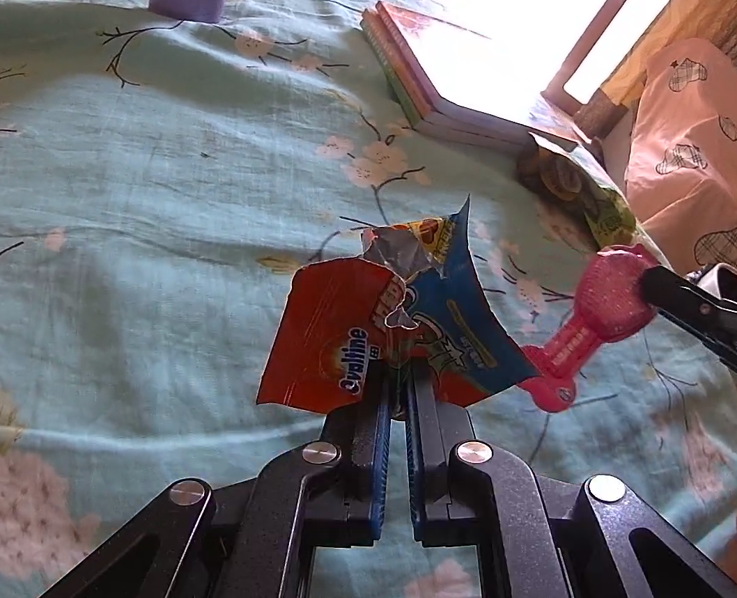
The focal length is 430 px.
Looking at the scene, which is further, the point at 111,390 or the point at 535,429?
the point at 535,429

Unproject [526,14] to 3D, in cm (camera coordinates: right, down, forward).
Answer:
(119.0, -214.9, 258.6)

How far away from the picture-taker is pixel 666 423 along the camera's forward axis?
216 mm

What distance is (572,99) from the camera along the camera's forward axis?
1.913 meters

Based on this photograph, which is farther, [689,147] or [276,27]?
[689,147]

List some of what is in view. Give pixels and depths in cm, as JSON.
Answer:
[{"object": "torn red wrapper", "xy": [342, 347], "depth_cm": 10.9}]

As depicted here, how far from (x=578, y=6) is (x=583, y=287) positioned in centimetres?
339.5

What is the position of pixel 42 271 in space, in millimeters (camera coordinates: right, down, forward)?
(-127, -7, 131)

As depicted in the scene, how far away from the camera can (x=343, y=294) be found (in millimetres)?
109

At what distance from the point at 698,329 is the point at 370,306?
0.516 ft

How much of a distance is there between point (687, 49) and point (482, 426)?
201.3 cm

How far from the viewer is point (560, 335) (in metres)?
0.189

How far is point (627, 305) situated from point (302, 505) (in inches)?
7.05

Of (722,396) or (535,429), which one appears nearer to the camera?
(535,429)

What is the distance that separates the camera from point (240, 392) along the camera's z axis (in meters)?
0.142

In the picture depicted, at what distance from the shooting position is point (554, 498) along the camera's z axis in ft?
0.220

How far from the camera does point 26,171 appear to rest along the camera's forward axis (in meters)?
0.146

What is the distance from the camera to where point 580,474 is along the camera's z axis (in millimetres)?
174
